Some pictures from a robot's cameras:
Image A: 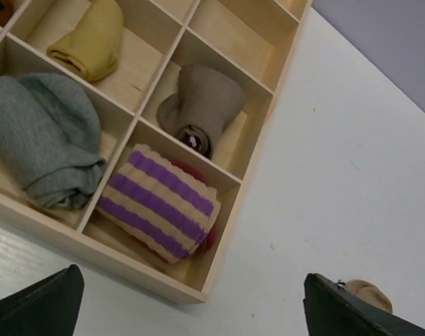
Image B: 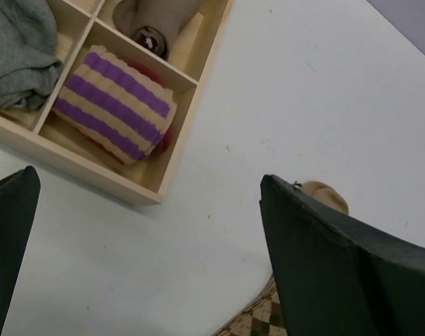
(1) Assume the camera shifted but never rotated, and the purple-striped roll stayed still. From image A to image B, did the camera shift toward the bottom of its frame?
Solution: Yes.
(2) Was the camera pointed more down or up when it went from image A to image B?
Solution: Down.
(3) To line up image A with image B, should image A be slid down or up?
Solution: Up.
